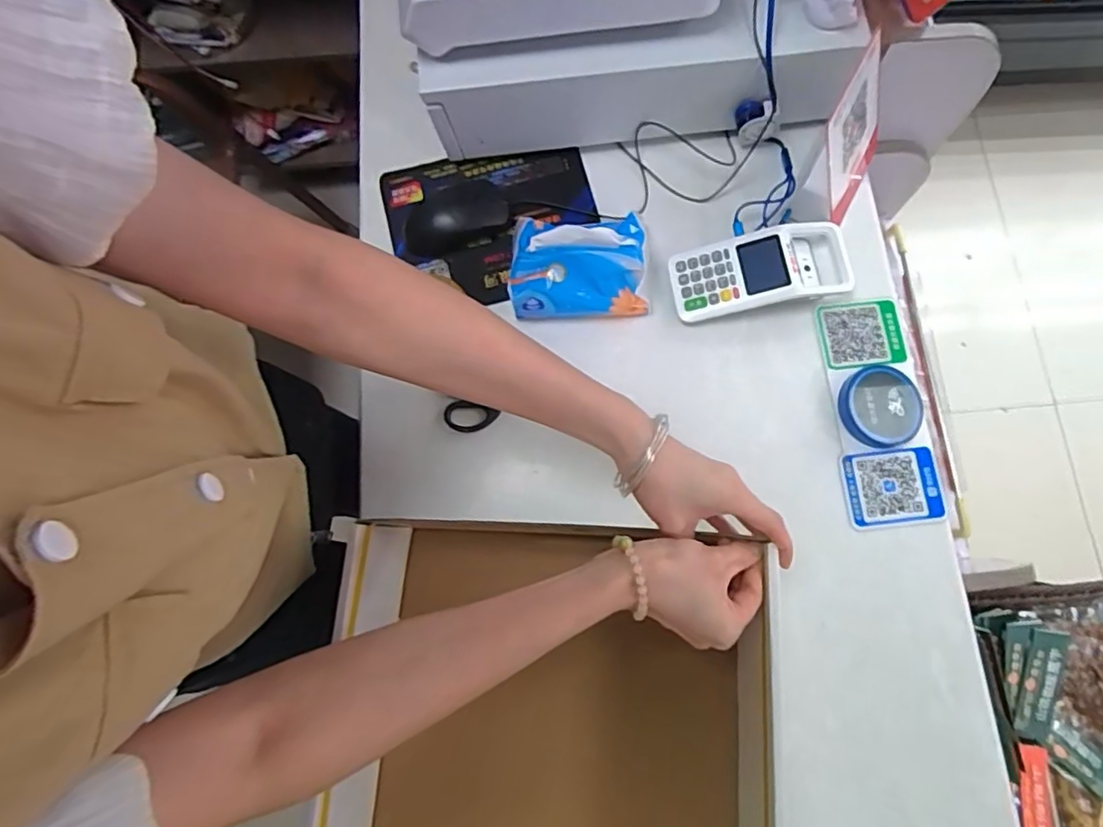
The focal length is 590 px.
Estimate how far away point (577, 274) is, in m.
0.532
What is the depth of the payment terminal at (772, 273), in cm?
59.8
